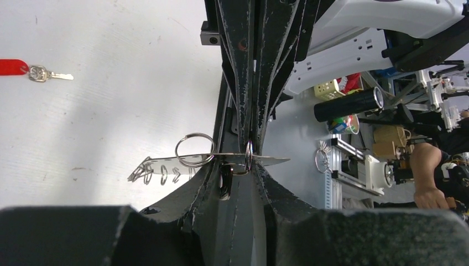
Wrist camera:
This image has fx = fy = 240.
Give the distance from the end effector fingertips to the red-tagged key. (in m) Leave out the unit. 0.373
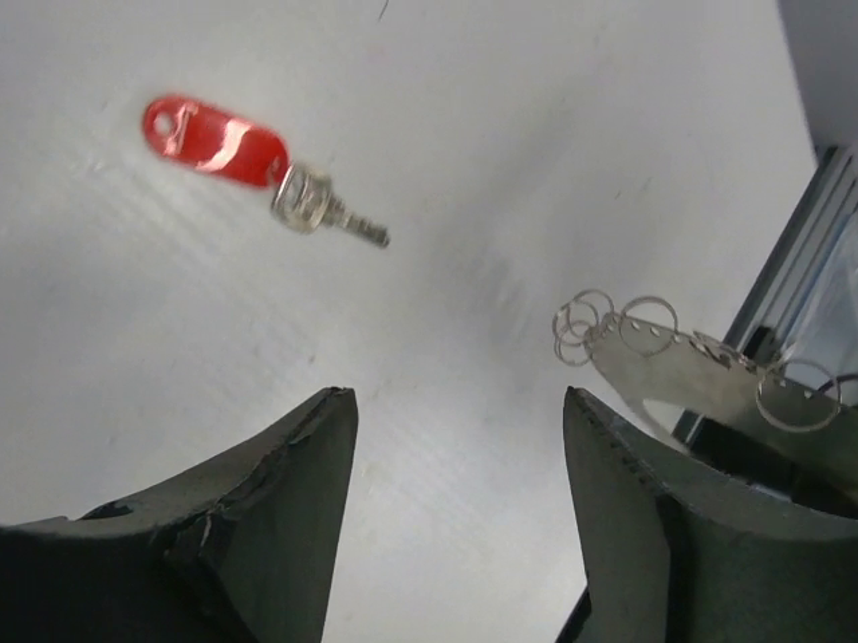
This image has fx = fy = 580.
Give the distance from the end effector fingertips to the small metal key. (in m) Leave out the unit. 0.117
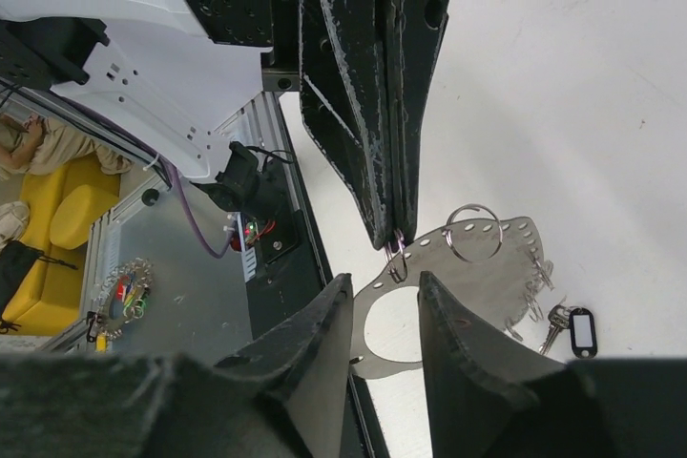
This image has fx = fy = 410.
Give the distance from the end effector fingertips to the dark-tagged key. (in m) Leave out the unit. 0.310
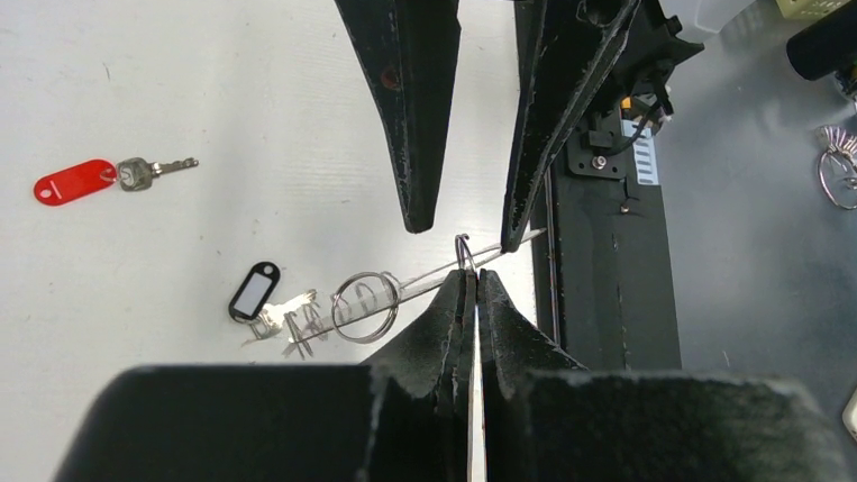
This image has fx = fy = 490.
Give the distance from the end effector fingertips to the red-tagged key. (in m) Leave out the unit. 0.343
